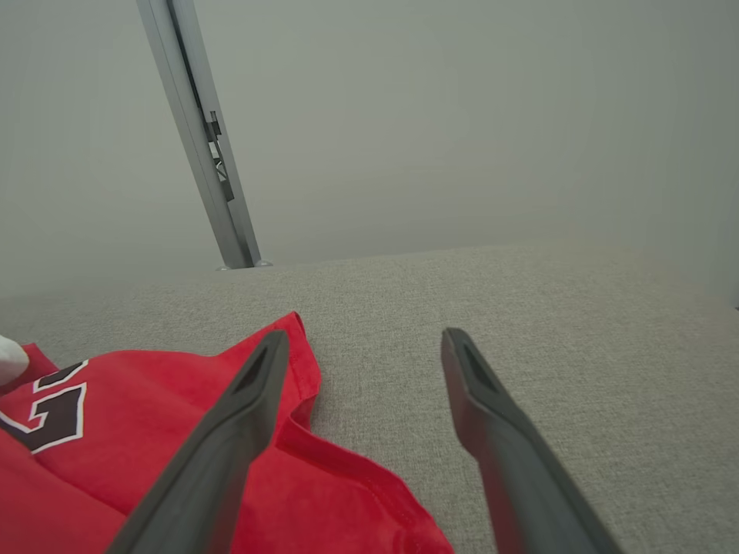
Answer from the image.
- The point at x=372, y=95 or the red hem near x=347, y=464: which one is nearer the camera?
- The red hem near x=347, y=464
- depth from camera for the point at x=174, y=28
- 21.8 in
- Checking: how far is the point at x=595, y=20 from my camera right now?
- 21.0 in
